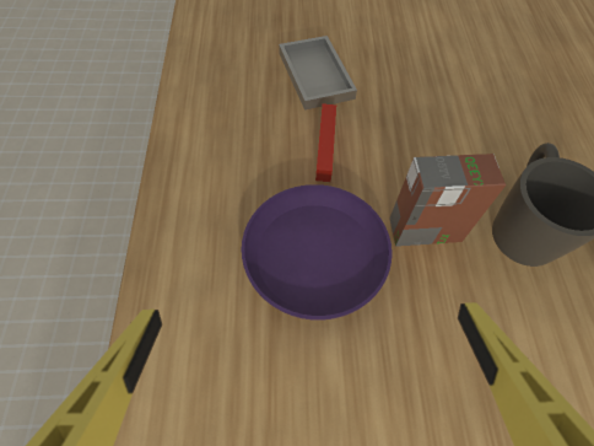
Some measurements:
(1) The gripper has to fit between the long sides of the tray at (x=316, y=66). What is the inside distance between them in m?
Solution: 0.05 meters
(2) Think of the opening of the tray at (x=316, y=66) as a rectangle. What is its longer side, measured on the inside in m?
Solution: 0.08 meters
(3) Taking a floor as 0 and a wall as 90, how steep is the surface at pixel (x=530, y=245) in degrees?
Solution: 84 degrees
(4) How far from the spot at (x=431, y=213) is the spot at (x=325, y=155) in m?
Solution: 0.12 meters
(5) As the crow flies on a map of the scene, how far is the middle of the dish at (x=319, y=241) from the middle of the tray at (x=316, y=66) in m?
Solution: 0.22 meters
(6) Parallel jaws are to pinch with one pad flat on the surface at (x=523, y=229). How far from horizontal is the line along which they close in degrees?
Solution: 4 degrees
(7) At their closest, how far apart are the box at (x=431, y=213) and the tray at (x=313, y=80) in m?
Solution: 0.14 meters
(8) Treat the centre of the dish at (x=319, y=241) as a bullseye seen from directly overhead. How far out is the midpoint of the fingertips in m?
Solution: 0.11 meters
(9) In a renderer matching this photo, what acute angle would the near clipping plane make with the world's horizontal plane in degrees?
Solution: 31 degrees
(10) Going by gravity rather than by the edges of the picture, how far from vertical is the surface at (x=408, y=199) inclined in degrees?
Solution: 0 degrees
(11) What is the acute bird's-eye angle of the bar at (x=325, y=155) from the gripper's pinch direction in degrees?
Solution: 84 degrees
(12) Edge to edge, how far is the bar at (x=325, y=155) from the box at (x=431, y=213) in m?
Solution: 0.06 meters
